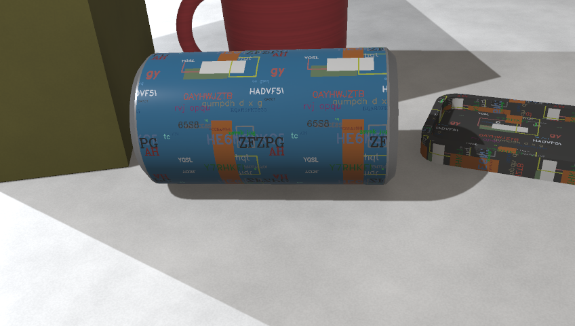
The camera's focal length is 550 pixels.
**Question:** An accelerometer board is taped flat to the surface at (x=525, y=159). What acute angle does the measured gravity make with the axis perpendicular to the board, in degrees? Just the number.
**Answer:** 90

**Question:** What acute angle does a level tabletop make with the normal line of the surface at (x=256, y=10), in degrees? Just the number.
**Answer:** 1

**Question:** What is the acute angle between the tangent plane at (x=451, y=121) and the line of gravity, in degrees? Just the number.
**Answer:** 90

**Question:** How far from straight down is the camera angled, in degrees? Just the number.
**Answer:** 59

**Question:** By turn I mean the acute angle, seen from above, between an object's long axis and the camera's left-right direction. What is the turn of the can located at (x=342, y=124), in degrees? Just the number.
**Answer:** 6

